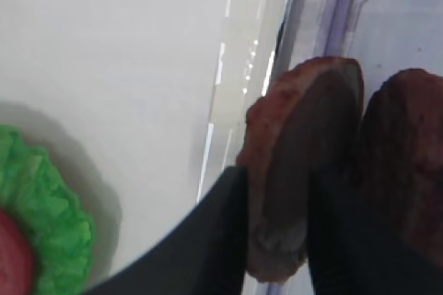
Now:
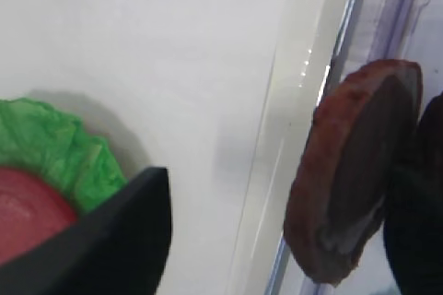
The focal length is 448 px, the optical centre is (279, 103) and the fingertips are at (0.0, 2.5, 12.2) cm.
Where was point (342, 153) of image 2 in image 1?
[273, 153]
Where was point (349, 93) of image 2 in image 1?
[280, 93]
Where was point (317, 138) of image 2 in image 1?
[250, 138]
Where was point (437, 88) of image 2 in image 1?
[379, 83]
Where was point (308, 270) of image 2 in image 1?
[250, 270]
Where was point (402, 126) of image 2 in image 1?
[343, 122]
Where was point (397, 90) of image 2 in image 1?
[333, 87]
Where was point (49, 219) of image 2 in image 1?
out of view
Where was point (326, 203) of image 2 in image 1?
[261, 202]
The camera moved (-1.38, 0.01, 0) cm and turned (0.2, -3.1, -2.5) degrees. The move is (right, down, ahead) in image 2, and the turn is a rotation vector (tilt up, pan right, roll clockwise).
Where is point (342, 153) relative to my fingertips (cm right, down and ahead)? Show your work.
Same point in image 1: (273, 153)
Lens distortion: small
With the camera's turn undone = (273, 153) rotated by (-0.2, 3.1, 2.5) degrees = (295, 155)
Parallax in x = 295 - 342 = -47 px
Pixels from centre = 295 - 279 = 16 px
Depth = (focal length * move right - pixels from centre * move ahead) / parallax = (448 * (-1.38) - 16 * 0) / (-47) = (-618.24 - 0) / (-47) = -618.24 / (-47) = 13.2 cm
Right of the camera = (x - centre x) * depth / focal length = (342 - 279) * 13.2 / 448 = 1.9 cm
Down from the camera = (y - centre y) * depth / focal length = (153 - 103) * 13.2 / 448 = 1.5 cm
From the fingertips = (right, down, depth) - fingertips = (1.9, 1.5, 13.2) - (0.0, 2.5, 12.2) = (1.9, -1.0, 1.0) cm
Between the fingers? maybe
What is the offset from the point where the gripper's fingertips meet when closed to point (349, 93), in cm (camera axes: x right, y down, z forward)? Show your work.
Same point in image 1: (280, 93)
Lens distortion: small
With the camera's turn undone = (280, 93) rotated by (-0.2, 3.1, 2.5) degrees = (305, 95)
Parallax in x = 305 - 349 = -44 px
Pixels from centre = 305 - 279 = 26 px
Depth = (focal length * move right - pixels from centre * move ahead) / parallax = (448 * (-1.38) - 26 * 0) / (-44) = (-618.24 - 0) / (-44) = -618.24 / (-44) = 14.1 cm
Right of the camera = (x - centre x) * depth / focal length = (349 - 279) * 14.1 / 448 = 2.2 cm
Down from the camera = (y - centre y) * depth / focal length = (93 - 103) * 14.1 / 448 = -0.3 cm
From the fingertips = (right, down, depth) - fingertips = (2.2, -0.3, 14.1) - (0.0, 2.5, 12.2) = (2.2, -2.8, 1.9) cm
Between the fingers? no
